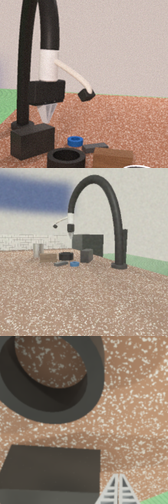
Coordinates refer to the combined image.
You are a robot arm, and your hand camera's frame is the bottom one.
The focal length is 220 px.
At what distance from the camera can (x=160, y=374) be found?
24.9 cm

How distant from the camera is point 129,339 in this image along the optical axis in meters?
0.23

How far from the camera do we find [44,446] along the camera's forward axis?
1.082 ft

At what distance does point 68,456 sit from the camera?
1.031 feet

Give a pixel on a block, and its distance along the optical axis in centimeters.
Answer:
(49, 480), 28.1 centimeters

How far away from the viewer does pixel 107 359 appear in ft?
0.81
